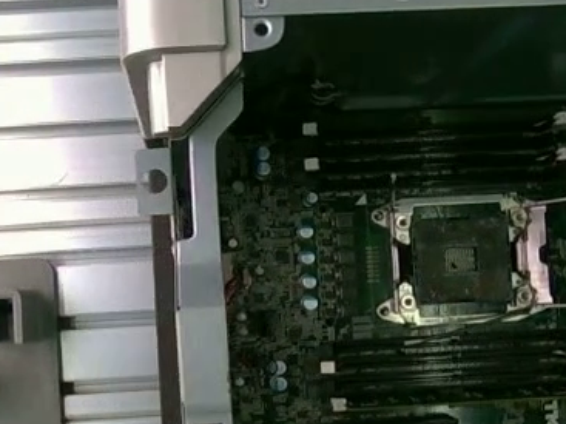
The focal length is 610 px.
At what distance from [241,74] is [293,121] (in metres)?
0.134

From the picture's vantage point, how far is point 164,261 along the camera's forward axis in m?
0.350

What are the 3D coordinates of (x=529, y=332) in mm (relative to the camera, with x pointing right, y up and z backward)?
(144, -71, -374)

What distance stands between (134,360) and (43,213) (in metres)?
0.106

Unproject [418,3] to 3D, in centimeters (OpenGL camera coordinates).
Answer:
(4.6, 7.2, -22.9)

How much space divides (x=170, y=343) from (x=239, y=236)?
74 millimetres

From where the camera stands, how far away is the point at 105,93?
379mm

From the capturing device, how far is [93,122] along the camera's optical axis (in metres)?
0.375

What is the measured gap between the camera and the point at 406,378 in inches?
14.19

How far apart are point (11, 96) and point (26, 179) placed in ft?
0.174

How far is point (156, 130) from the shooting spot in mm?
219

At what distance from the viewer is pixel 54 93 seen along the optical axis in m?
0.374

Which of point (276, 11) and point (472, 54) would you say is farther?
point (472, 54)

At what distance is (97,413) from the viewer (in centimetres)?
35.0

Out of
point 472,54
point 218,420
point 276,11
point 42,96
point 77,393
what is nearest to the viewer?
point 218,420

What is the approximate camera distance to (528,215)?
1.245ft

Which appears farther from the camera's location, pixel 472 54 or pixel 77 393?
pixel 77 393

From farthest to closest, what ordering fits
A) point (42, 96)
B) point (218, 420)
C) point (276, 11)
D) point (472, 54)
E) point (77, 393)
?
point (42, 96) > point (77, 393) > point (472, 54) > point (276, 11) > point (218, 420)

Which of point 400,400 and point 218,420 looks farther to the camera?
point 400,400

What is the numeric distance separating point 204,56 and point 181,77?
0.011 meters

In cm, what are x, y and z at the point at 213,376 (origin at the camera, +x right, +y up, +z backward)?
(-2.3, -5.5, -20.0)

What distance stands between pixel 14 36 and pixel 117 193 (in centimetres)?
11.8

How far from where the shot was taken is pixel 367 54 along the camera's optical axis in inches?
11.08
